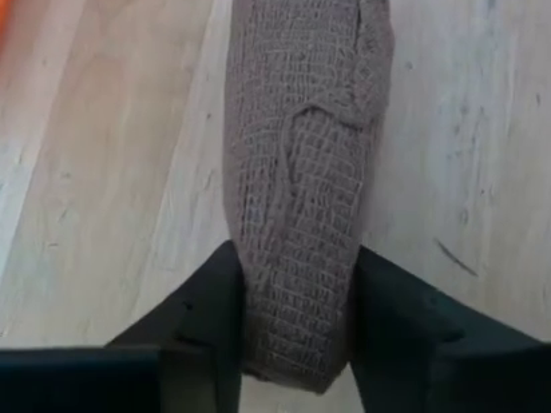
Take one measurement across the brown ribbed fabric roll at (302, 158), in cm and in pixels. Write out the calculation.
Actual span ≈ 3.1 cm
Edge pixels: (224, 151), (371, 165)
Span in the image = √((371 − 224)² + (165 − 151)²) = 148 px
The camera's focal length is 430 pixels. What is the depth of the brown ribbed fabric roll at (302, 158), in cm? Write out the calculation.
Distance from the camera = focal length × actual span / span in the image = 430 × 3.1 / 148 = 9.0 cm
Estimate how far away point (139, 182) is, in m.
0.139
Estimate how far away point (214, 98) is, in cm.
14.0
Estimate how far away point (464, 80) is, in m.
0.126
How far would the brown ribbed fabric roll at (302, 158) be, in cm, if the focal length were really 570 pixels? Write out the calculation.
Distance from the camera = focal length × actual span / span in the image = 570 × 3.1 / 148 = 11.9 cm
